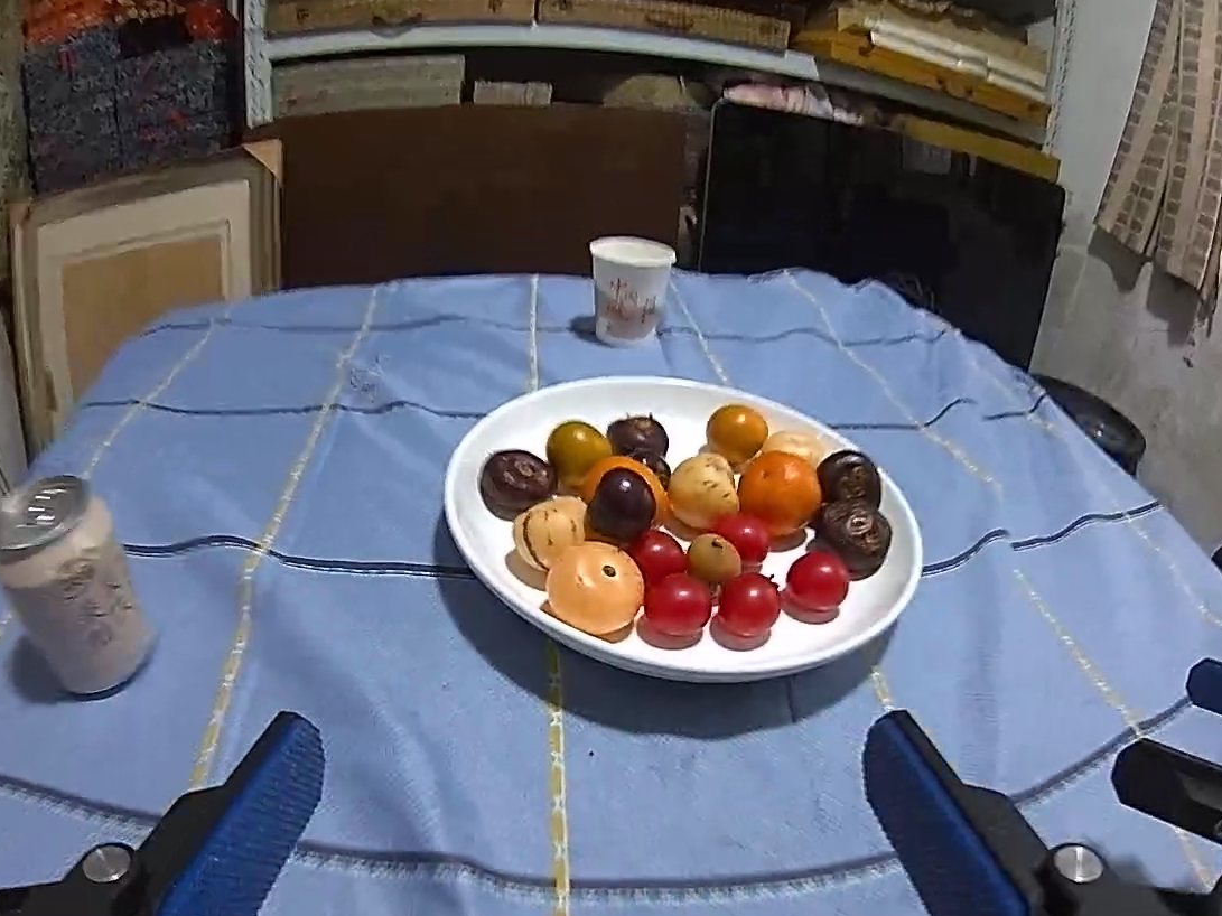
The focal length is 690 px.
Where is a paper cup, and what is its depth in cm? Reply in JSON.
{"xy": [630, 267], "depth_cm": 53.7}
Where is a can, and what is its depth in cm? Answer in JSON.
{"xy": [56, 554], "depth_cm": 22.3}
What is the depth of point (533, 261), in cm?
134.1
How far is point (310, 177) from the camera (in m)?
1.158
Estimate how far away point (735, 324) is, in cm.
65.7
